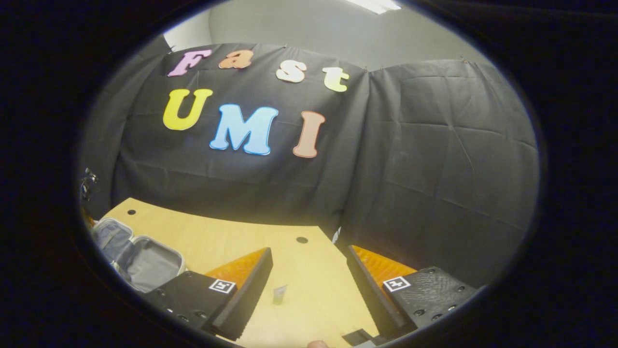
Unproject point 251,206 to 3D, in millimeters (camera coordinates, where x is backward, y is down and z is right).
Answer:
(-808, 181, -326)

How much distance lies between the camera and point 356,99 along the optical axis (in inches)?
35.84

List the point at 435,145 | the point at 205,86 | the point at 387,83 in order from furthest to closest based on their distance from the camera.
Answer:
the point at 387,83 > the point at 205,86 > the point at 435,145

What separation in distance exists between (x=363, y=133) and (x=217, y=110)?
0.919 metres

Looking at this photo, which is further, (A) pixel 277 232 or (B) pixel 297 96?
(B) pixel 297 96

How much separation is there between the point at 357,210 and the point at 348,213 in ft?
0.242

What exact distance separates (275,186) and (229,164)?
11.50 inches

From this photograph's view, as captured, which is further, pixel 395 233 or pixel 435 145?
pixel 395 233

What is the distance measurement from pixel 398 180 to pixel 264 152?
2.382 ft

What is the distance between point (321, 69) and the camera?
2.735 ft

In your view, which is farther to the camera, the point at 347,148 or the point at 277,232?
the point at 347,148

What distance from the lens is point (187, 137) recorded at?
24.62 inches

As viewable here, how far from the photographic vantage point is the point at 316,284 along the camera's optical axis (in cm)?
36.2

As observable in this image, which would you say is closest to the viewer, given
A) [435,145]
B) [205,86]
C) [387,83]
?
[435,145]

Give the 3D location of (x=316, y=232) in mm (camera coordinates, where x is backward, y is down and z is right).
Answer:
(-718, 304, 35)

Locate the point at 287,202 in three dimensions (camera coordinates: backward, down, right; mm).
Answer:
(-876, 158, -128)

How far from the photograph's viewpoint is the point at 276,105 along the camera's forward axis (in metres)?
0.788

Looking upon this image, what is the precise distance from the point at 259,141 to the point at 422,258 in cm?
106.4

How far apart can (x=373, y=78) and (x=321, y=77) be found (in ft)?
1.423

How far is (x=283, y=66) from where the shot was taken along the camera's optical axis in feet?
2.468

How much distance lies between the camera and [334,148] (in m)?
0.924

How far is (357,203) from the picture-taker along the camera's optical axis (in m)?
0.879

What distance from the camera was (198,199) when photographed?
0.688m
